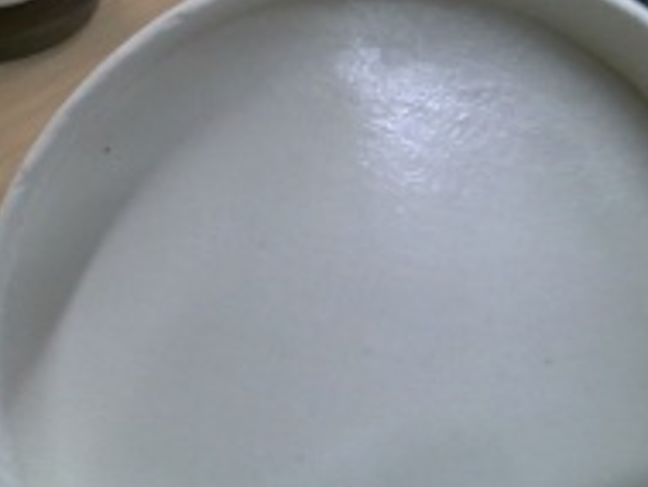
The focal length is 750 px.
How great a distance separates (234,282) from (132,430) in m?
0.019

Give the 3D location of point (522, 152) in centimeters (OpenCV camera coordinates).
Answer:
(2.0, -1.0, 8.2)

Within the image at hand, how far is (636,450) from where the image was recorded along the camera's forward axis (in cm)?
7.8

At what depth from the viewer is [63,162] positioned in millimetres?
74

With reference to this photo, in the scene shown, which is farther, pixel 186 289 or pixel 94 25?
pixel 94 25

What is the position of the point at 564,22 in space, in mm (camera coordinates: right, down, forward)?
(24, -22, 79)

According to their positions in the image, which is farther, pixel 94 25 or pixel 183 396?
pixel 94 25

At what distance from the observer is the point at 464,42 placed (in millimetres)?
80

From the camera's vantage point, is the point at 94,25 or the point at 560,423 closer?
the point at 560,423

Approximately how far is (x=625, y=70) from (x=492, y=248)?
0.074ft

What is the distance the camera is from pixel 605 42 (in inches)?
3.12

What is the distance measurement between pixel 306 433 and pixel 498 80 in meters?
0.042

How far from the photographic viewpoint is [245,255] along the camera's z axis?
7.9cm

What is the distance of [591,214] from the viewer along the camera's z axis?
0.082 meters

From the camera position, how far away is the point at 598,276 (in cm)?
8.1

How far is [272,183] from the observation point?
0.262 feet

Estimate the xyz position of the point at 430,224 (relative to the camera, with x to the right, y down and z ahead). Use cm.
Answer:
(1.1, -0.2, 8.1)

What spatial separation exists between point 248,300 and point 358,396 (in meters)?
0.015

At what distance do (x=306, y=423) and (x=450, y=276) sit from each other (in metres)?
0.021

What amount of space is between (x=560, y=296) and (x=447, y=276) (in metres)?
0.012

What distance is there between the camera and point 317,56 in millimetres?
79
